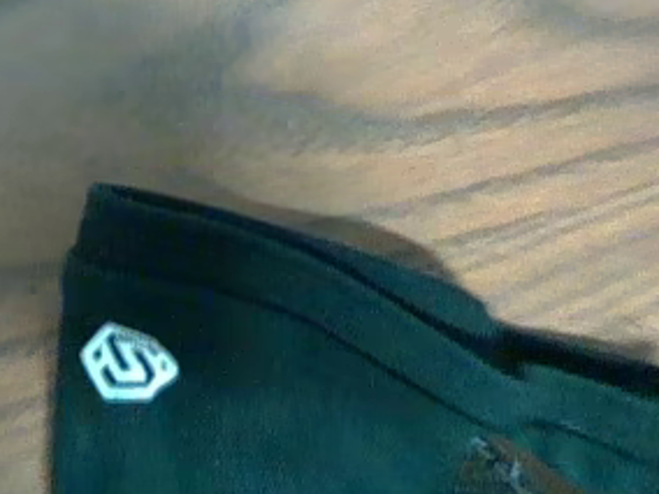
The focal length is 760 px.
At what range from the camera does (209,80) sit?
0.174m

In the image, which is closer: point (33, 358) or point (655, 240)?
point (33, 358)

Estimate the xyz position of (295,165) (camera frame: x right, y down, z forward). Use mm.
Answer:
(-8, -19, 177)

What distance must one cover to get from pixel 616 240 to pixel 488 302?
0.123 feet

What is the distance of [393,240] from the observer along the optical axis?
7.10 inches

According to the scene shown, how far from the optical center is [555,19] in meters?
0.201

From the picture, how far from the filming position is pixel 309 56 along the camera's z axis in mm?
181

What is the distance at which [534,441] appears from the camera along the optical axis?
0.593ft

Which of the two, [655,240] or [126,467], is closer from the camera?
[126,467]

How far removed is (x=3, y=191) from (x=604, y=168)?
5.71 inches

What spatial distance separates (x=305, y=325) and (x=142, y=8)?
0.273 ft

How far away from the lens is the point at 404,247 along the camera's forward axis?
0.593 ft

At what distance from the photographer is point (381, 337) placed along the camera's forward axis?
0.170 metres

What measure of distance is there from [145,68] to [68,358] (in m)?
0.068

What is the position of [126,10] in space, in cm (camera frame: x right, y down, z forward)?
(-4.8, -5.6, 17.1)

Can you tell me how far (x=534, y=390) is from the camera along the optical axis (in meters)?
0.181

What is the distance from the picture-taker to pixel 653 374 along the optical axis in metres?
0.191

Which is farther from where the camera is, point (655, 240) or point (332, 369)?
point (655, 240)

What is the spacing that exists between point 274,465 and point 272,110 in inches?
3.15

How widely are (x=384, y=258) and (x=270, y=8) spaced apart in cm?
6.6

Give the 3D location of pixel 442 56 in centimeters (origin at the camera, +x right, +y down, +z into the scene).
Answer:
(2.7, -4.7, 19.1)
